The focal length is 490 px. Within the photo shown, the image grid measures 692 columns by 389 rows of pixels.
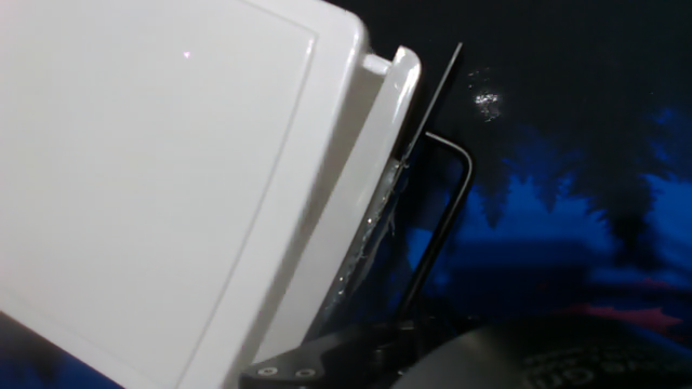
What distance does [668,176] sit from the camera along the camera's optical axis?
33.0cm

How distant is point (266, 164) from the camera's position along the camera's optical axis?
185mm

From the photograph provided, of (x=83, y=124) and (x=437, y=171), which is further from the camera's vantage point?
(x=437, y=171)

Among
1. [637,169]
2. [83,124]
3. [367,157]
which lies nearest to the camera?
[367,157]

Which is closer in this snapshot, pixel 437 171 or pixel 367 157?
pixel 367 157

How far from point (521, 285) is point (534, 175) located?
0.263 ft

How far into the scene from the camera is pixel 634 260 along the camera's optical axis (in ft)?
1.110

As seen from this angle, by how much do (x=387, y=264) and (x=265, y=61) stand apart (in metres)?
0.227

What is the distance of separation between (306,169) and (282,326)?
0.066 metres

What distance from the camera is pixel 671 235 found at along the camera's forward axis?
1.089 ft

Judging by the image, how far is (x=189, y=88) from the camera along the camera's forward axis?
0.621 ft

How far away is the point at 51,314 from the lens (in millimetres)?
208

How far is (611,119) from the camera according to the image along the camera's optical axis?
1.106ft

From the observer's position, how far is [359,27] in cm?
17.5

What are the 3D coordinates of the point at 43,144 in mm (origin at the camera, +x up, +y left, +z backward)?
(22, 130, -206)

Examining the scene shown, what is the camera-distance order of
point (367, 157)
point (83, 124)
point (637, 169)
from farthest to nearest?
point (637, 169), point (83, 124), point (367, 157)

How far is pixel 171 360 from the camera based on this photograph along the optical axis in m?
0.198

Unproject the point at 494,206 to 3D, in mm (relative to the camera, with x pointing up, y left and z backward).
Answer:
(-8, -104, -357)

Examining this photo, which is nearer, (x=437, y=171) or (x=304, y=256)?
(x=304, y=256)

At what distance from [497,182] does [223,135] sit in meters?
0.229

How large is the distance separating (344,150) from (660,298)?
10.97 inches

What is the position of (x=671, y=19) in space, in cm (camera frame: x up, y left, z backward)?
(11.8, -21.3, -32.5)
